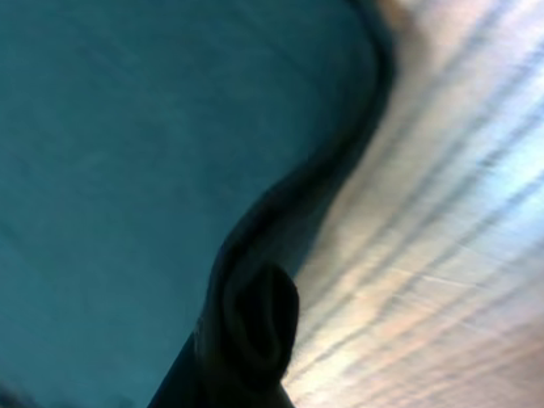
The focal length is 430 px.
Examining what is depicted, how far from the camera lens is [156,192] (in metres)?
0.14

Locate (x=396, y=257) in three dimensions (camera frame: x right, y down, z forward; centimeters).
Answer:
(3.6, 1.6, 12.9)

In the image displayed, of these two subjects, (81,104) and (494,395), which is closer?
(81,104)

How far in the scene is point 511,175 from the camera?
10.2 centimetres

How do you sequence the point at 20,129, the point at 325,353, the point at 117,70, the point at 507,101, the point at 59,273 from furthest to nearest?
the point at 59,273 > the point at 325,353 > the point at 20,129 > the point at 117,70 > the point at 507,101

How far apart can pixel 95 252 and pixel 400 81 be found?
14.9cm

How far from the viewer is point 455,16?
0.277 ft

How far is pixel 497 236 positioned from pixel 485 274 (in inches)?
0.56

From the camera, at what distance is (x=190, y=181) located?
136 mm

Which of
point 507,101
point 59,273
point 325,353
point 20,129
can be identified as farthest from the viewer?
point 59,273

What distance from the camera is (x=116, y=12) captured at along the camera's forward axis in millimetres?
105

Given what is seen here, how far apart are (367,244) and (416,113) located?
0.04 m

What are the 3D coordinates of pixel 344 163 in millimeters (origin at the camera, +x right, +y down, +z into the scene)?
(18, -11, 113)

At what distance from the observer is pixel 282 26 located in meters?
0.10

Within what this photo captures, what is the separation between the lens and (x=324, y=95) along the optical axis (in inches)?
4.02

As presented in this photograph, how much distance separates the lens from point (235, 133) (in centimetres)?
11.8

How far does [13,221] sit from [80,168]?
0.246 ft

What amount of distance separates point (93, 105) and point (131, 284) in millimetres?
94

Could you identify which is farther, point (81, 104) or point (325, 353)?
point (325, 353)

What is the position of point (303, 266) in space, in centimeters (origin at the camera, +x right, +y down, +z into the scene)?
(1.0, 2.1, 14.6)

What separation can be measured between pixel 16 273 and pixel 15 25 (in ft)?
0.55

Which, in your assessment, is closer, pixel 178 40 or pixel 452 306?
pixel 178 40

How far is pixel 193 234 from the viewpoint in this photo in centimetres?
15.2
